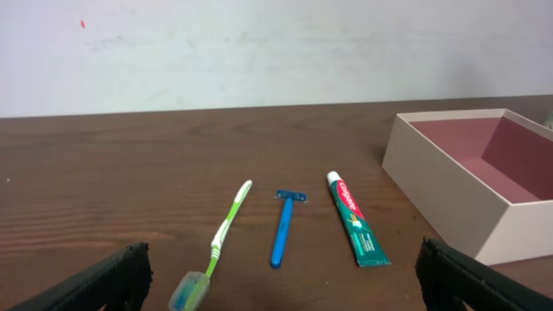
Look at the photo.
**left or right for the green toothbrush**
That's left.

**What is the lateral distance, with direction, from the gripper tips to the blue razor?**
It comes to 0.013 m to the right.

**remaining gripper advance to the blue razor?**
Close to 0.235 m.

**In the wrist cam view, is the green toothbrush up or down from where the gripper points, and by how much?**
It's 0.142 m down.

